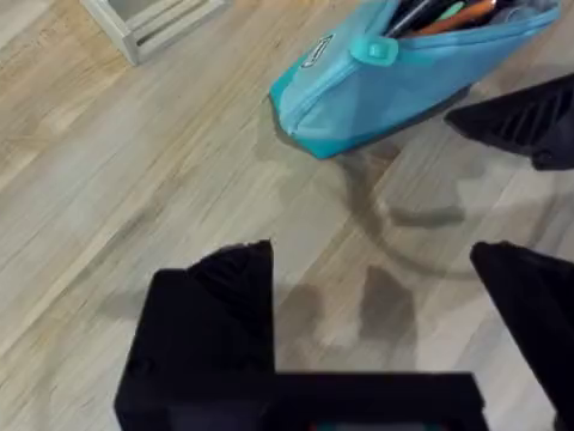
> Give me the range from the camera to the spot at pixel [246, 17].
Somewhere near 396 mm.
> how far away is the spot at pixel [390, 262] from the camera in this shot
About 361 mm from the camera.
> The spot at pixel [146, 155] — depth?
That's 357 mm.
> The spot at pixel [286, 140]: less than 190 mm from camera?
No
